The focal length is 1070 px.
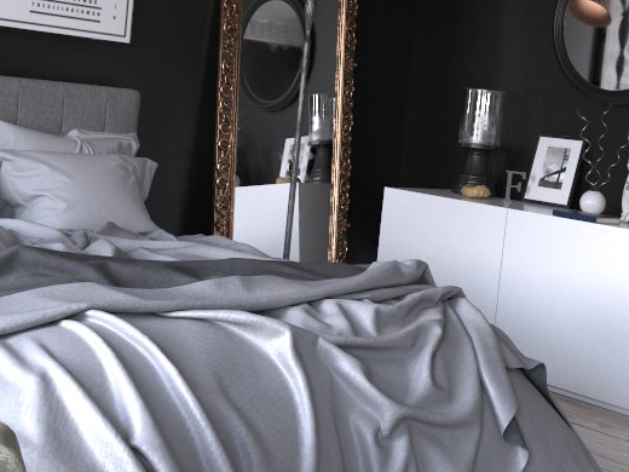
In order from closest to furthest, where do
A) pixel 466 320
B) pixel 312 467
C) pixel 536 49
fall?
pixel 312 467, pixel 466 320, pixel 536 49

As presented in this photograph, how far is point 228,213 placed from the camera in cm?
599

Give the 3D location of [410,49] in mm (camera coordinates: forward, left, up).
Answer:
(6928, -627, 1220)

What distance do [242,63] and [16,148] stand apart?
1513 millimetres

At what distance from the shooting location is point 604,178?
230 inches

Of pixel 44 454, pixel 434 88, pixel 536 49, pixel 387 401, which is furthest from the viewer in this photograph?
pixel 434 88

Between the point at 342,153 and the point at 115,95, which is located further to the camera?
the point at 342,153

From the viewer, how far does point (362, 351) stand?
3.28 meters

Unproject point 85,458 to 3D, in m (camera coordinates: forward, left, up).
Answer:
(2.56, 0.53, -0.51)

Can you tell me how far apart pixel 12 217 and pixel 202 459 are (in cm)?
251

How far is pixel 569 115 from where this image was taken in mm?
6008

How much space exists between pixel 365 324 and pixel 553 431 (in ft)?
2.54

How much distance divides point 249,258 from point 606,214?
8.37ft

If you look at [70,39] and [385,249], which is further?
[385,249]

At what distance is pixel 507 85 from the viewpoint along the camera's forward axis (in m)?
6.35

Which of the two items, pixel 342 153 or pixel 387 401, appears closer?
pixel 387 401

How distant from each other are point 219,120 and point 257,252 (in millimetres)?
1747

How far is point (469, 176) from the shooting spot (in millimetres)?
6225

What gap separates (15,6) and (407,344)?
9.32 feet

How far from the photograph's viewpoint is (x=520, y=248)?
215 inches

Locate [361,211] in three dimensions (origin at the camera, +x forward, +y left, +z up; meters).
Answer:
(6.86, -0.30, 0.16)

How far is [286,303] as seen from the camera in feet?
11.0

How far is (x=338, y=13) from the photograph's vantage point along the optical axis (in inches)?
253
